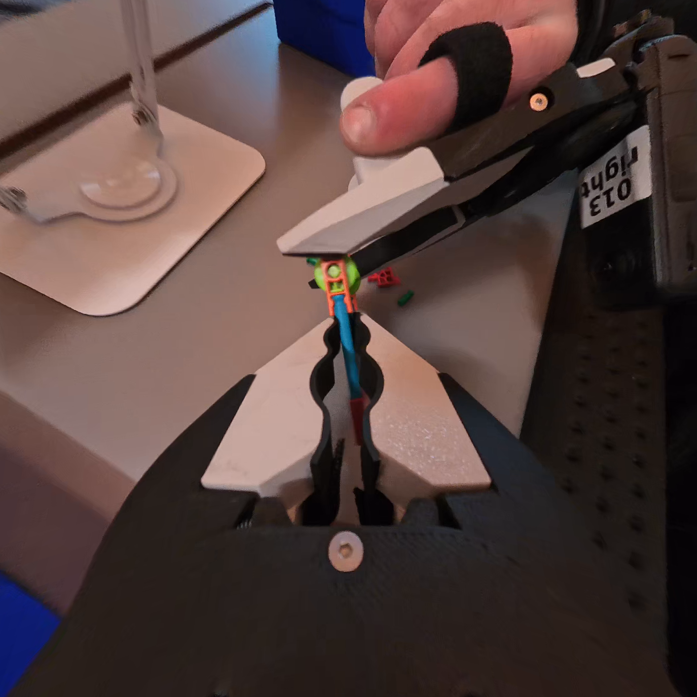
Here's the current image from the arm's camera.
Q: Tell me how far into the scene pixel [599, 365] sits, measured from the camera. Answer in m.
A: About 0.235 m.
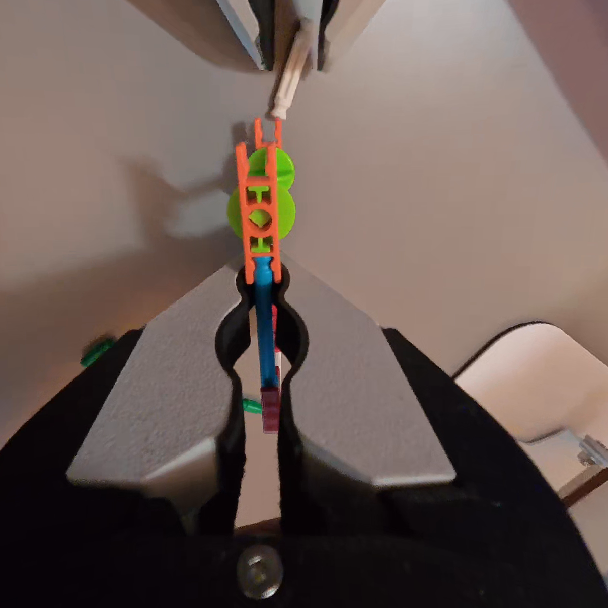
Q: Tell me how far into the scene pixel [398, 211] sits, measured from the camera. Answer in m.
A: About 0.190 m.
